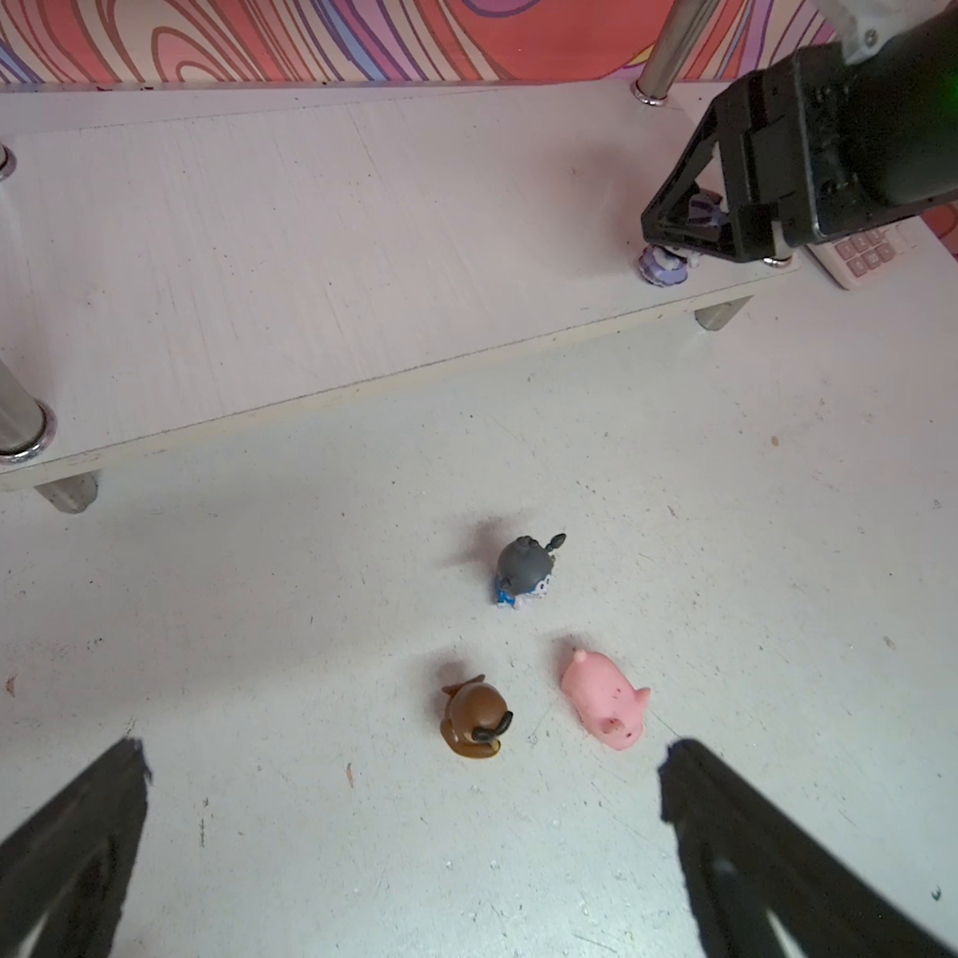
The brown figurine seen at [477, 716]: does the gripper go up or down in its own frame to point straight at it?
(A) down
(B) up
A

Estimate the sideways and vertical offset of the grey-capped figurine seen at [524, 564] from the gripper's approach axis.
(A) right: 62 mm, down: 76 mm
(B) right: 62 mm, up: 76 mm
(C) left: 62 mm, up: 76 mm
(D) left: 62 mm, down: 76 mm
A

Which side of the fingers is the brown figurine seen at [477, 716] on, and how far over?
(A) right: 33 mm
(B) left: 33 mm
A

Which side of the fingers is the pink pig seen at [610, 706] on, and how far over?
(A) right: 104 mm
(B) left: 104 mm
A

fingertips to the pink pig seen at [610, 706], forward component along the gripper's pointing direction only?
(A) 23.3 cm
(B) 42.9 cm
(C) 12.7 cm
C

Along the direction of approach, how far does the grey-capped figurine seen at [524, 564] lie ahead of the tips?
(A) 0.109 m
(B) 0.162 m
B

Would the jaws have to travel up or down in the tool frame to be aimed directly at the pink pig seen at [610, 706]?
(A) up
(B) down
B

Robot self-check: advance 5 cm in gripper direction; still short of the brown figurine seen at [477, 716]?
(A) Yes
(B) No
A

